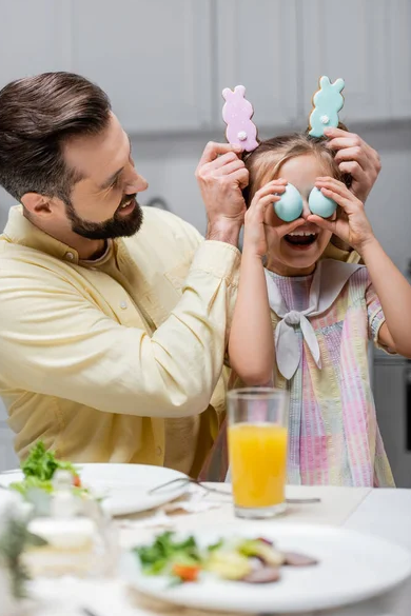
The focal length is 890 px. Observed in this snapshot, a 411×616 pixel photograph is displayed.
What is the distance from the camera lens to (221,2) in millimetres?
3282

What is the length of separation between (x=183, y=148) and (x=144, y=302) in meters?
1.78

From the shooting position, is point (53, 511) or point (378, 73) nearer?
point (53, 511)

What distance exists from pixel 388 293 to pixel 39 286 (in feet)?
1.90

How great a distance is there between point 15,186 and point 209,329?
457 millimetres

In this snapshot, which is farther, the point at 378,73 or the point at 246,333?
the point at 378,73

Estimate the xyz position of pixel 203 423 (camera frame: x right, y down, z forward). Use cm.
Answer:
(0, 22, 171)

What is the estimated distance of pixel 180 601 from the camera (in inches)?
28.0

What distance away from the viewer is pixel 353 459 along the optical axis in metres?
1.50

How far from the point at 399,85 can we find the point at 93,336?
2063 mm

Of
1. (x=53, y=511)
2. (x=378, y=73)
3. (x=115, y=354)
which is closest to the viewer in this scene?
(x=53, y=511)

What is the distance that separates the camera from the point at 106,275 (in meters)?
1.64

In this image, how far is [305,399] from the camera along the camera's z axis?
1572 mm

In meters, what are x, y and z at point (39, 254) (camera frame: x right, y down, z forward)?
(-0.29, -0.09, 1.56)

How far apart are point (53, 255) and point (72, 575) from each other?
2.88 ft

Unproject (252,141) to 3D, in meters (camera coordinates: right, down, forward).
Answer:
(0.08, -0.30, 1.60)

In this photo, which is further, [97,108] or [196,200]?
[196,200]

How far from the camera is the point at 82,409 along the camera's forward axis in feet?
5.15

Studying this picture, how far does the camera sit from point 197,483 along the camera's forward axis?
3.83 feet

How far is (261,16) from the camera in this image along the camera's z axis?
325 centimetres

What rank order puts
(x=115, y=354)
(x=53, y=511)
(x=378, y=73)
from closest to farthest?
(x=53, y=511)
(x=115, y=354)
(x=378, y=73)

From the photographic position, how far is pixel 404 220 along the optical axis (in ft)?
10.3

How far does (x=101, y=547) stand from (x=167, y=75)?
281 cm
